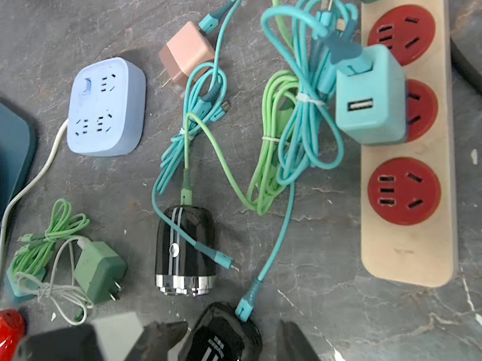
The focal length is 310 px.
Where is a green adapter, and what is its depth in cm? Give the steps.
Location: (100, 268)
Opposite edges: (80, 254), (117, 291)
Span in pixels = √((117 − 80)² + (291 − 254)²) = 52 px
True span ≈ 5.2 cm
Depth = focal length × true span / span in pixels = 310 × 5.2 / 52 = 31.0 cm
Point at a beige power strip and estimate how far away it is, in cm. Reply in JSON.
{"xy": [411, 254], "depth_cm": 17.2}
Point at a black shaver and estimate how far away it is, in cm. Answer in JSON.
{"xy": [182, 268], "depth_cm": 24.8}
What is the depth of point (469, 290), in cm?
18.2
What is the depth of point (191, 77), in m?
0.288
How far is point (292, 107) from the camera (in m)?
0.235
